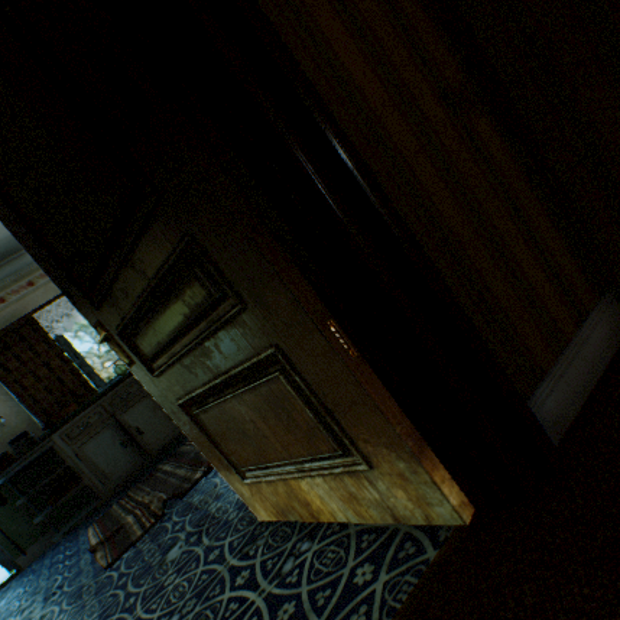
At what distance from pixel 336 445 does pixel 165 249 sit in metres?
0.79

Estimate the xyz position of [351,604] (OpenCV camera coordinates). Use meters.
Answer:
(0.12, 0.86, 1.24)

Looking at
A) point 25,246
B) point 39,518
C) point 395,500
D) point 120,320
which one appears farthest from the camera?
point 39,518

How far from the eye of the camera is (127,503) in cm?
456

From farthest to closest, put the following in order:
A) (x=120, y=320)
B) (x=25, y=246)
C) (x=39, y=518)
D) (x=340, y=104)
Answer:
(x=39, y=518)
(x=25, y=246)
(x=120, y=320)
(x=340, y=104)

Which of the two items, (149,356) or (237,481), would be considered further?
(237,481)

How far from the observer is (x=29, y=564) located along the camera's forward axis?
17.6 feet

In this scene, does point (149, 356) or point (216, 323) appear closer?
point (216, 323)

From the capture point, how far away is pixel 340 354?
119 cm

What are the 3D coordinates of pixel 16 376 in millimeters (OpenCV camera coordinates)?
(-3707, 865, 5815)

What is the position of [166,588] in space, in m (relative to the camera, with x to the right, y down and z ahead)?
(-0.72, 1.40, 2.16)

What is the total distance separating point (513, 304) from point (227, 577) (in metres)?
1.59

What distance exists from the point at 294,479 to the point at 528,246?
115 centimetres

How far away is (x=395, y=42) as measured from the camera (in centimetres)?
140

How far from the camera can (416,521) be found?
1375 millimetres

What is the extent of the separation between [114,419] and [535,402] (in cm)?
541

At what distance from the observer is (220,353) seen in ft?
5.06

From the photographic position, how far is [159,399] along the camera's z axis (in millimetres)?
2086

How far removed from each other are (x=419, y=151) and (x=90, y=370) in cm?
620

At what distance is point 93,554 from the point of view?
12.4 feet

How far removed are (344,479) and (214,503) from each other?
1.68m

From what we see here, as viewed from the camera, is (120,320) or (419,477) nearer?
(419,477)

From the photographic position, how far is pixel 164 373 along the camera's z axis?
6.24ft
